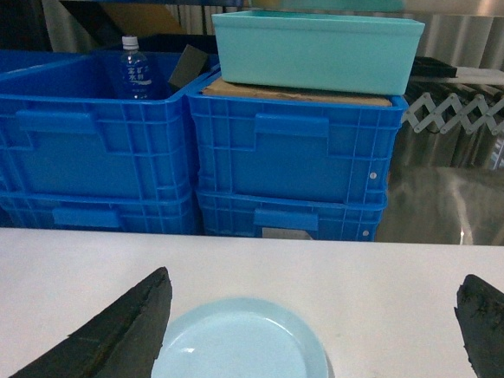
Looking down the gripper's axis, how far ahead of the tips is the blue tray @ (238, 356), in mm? 157
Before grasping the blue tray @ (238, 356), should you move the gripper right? No
